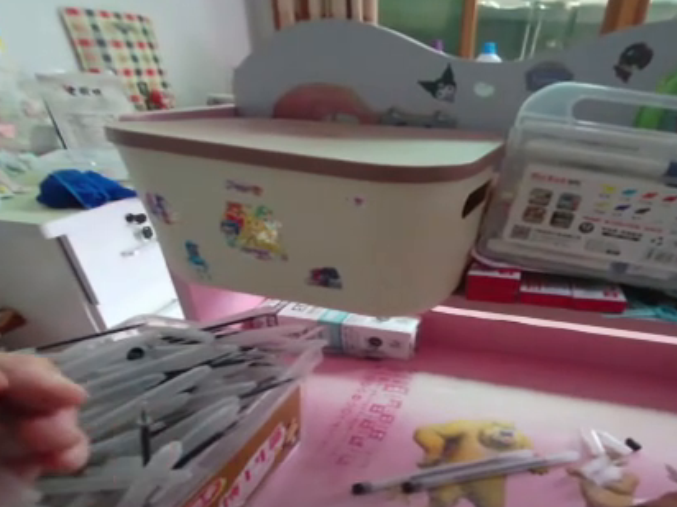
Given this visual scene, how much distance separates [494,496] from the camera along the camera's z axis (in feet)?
1.062

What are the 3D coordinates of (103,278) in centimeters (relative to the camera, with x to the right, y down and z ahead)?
(-40.4, 6.8, 98.0)

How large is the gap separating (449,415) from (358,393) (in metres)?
0.091

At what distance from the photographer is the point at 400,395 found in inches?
18.02

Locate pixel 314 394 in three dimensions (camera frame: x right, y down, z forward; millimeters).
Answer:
(-22, 176, 465)

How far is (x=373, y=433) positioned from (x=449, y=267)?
202mm

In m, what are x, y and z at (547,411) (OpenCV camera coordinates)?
(0.190, 0.191, 0.418)

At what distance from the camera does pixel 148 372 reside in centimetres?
28.9

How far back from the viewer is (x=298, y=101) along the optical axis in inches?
19.02

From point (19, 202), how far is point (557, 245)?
0.943 meters

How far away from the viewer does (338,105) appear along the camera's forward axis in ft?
1.543

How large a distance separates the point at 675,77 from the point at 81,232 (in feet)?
2.904

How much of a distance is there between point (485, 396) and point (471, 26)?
2374mm

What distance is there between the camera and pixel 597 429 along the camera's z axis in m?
0.387

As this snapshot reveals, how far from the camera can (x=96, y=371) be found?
0.944 feet

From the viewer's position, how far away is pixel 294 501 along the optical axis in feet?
1.095

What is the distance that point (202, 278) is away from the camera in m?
0.384
